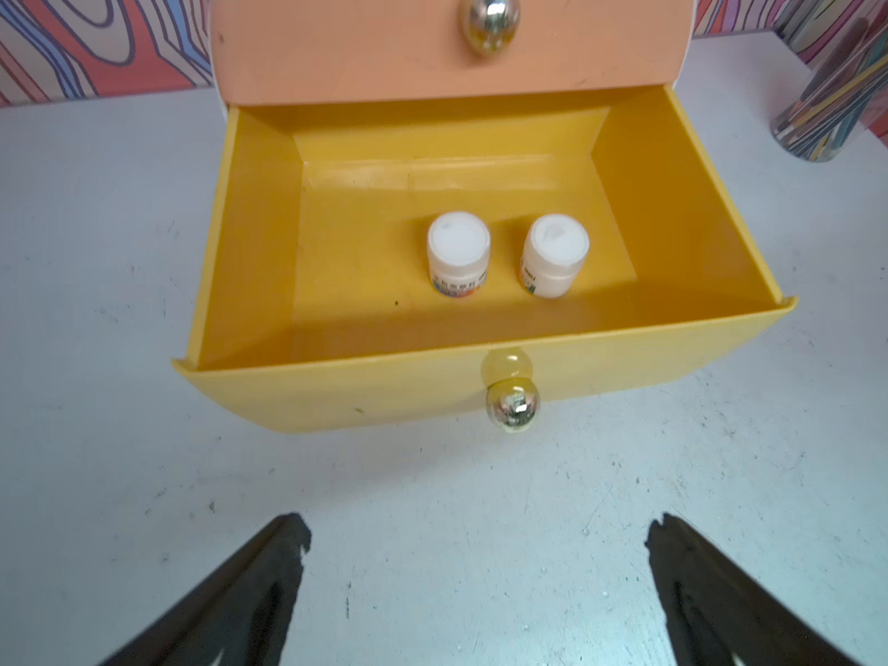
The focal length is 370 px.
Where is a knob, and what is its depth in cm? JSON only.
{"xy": [512, 412], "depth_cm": 15.3}
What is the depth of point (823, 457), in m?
0.30
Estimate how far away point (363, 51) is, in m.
0.15
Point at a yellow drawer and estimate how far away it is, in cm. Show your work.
Location: (343, 398)
Edge pixels: (203, 272), (753, 245)
Apparent span = sqrt((753 - 203)**2 + (272 - 245)**2) = 551 px
Actual span ~ 22.0 cm
Distance from the camera = focal length * actual span / apparent span = 370 * 22.0 / 551 = 14.8 cm
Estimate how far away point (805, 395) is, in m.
0.32
